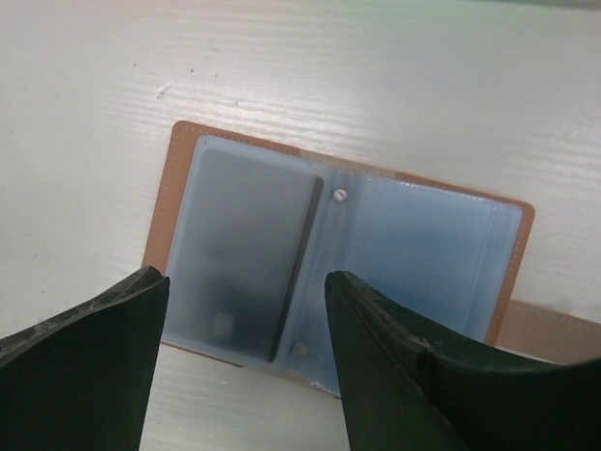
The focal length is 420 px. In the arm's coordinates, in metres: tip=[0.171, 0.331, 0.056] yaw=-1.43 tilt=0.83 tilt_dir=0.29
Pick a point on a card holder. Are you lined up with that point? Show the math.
Card holder: pixel (290, 217)
Where the gripper would land if lowered vertically: (260, 264)
Gap right in the picture ~ 0.013 m
Gap up in the picture ~ 0.022 m
Picture right, in the arm's axes = (cos(yaw), sin(yaw)) = (cos(-1.43), sin(-1.43)) = (0.140, -0.990)
Picture up, in the arm's axes = (-sin(yaw), cos(yaw)) = (0.990, 0.140)
Move = gap right * picture right + gap up * picture up = 0.013 * (0.140, -0.990) + 0.022 * (0.990, 0.140) = (0.024, -0.010) m
Goal = tip + move = (0.171, 0.331) + (0.024, -0.010) = (0.195, 0.321) m
Length of the move = sqrt(0.024**2 + (-0.010)**2) = 0.026 m
Lined up (within 0.02 m)? 0.026 >= 0.02, so no
